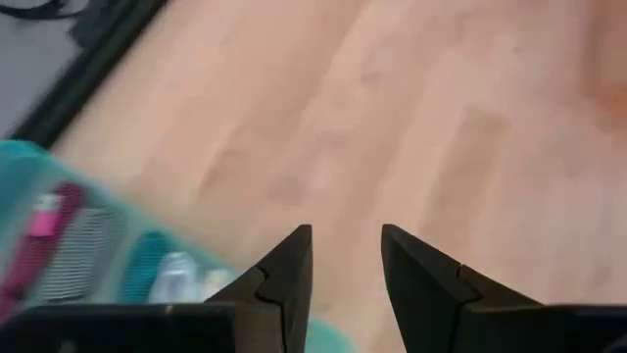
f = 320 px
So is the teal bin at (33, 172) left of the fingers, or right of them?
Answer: Looks like left.
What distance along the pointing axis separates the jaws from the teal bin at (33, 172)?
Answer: About 0.12 meters along the axis.
